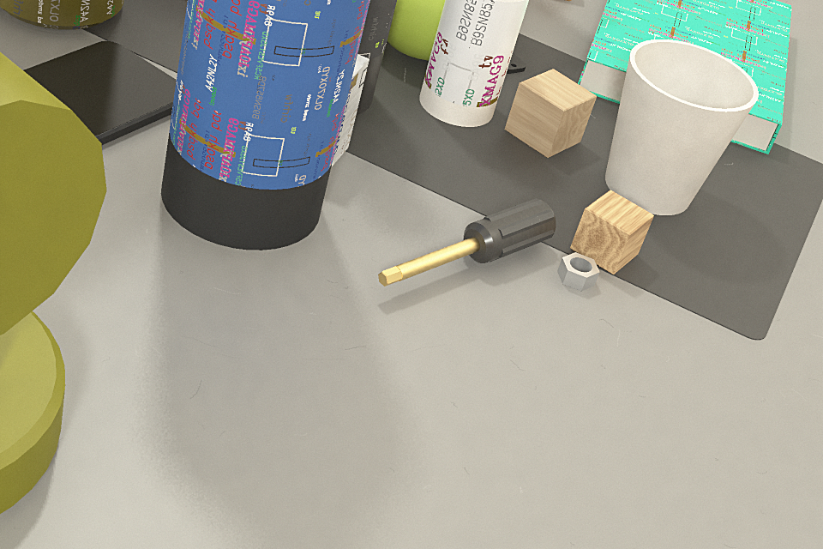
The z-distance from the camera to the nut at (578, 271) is 753 mm.
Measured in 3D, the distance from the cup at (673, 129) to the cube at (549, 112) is 87 mm.
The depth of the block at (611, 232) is 763 mm.
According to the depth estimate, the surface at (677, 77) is 845 mm from the camera.
